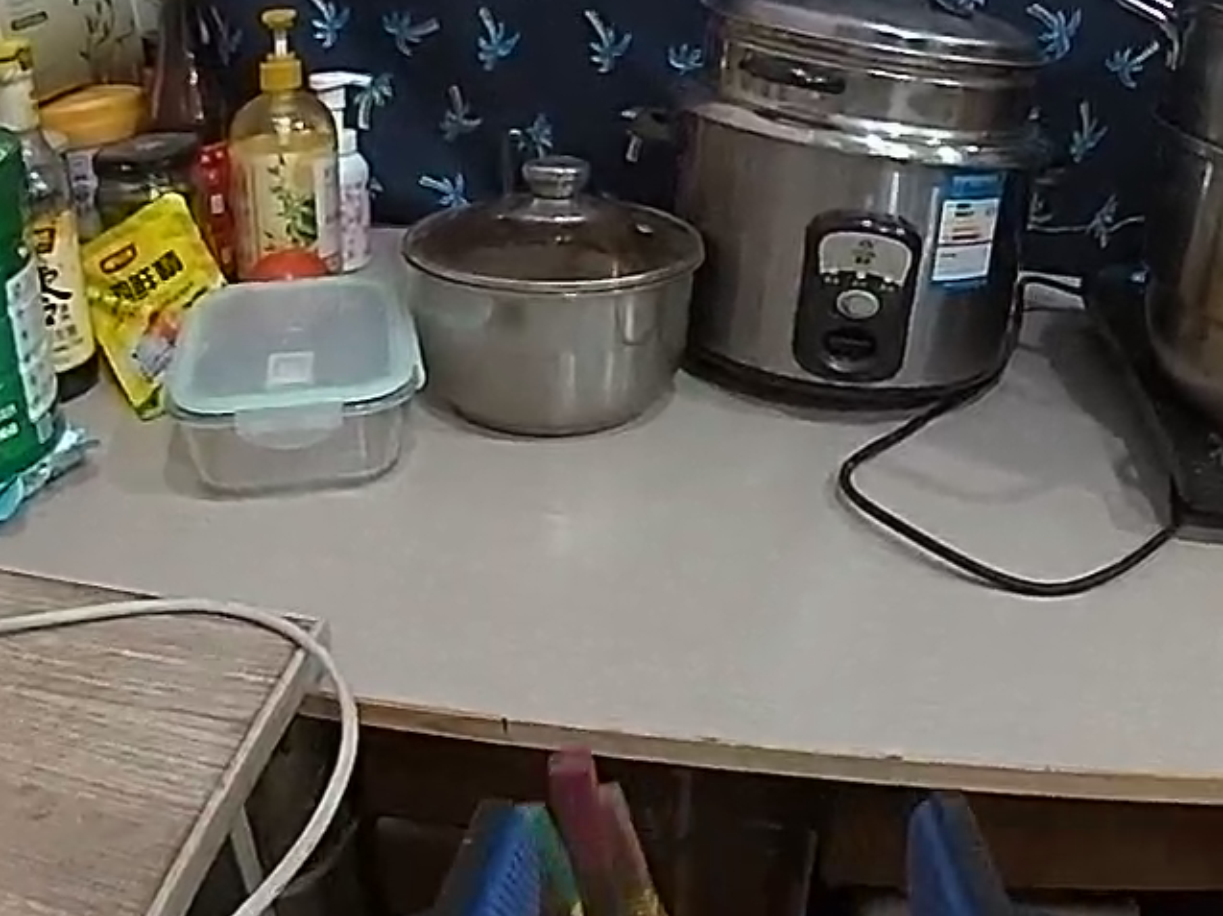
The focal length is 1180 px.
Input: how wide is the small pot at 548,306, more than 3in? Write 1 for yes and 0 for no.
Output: 1
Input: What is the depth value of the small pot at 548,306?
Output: 0.671m.
